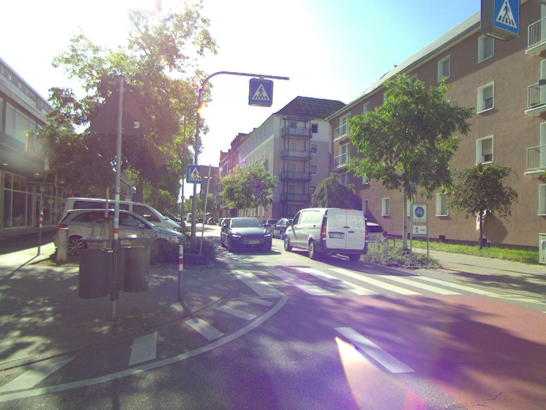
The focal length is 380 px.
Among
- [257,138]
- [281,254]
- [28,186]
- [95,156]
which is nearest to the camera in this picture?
[95,156]

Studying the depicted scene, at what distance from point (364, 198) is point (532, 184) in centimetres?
1669

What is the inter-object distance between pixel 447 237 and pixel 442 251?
6.84 meters

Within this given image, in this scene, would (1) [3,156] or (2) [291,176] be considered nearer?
(1) [3,156]

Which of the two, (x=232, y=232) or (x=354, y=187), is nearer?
(x=232, y=232)

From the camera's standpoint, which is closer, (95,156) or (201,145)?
(95,156)

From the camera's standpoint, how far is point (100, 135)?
525 centimetres

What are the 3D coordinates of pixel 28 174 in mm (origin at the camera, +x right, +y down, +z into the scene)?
(-13532, -1619, 20905)

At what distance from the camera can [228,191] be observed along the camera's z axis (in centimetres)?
4693

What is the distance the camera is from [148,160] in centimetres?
1113

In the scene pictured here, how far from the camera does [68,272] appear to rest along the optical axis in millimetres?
9023

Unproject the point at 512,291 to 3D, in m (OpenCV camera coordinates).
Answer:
(5.47, 1.90, 8.58)

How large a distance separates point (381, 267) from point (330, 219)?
89.9 inches

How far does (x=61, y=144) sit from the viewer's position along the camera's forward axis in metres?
10.3

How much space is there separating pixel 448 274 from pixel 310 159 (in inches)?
1676

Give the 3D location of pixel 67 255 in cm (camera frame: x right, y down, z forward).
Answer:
(-690, 163, 1264)

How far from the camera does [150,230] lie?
42.7 feet

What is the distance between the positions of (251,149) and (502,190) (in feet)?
156

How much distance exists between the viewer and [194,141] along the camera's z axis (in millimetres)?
36309

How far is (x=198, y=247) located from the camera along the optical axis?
467 inches

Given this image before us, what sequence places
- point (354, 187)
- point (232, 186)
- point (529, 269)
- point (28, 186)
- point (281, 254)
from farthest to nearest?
point (232, 186), point (354, 187), point (28, 186), point (281, 254), point (529, 269)

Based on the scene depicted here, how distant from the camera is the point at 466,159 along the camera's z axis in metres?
22.0

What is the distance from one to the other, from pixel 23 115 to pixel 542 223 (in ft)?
89.7
